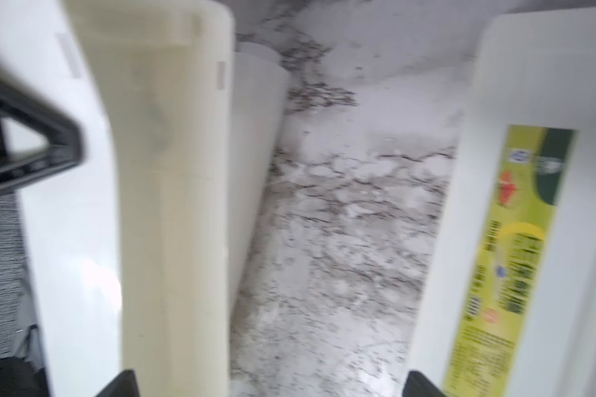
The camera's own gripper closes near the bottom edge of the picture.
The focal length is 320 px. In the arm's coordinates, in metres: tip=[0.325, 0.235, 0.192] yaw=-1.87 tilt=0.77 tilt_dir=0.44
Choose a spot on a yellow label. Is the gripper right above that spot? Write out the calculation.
Yellow label: at (533, 156)
Spot straight below the gripper: (404, 298)
Offset right in the image ≈ 0.081 m
Offset up in the image ≈ 0.093 m
Image right, in the arm's axes = (cos(yaw), sin(yaw)) = (cos(-1.87), sin(-1.87)) = (-0.295, -0.956)
Image up, in the arm's axes = (-sin(yaw), cos(yaw)) = (0.956, -0.295)
Move = offset right × image right + offset up × image up = 0.081 × (-0.295, -0.956) + 0.093 × (0.956, -0.295) = (0.065, -0.105) m
Goal = tip + move = (0.325, 0.235) + (0.065, -0.105) = (0.390, 0.130) m
Length of the move = √(0.065² + (-0.105)²) = 0.123 m
Lined up (within 0.02 m)? 0.123 ≥ 0.02, so no
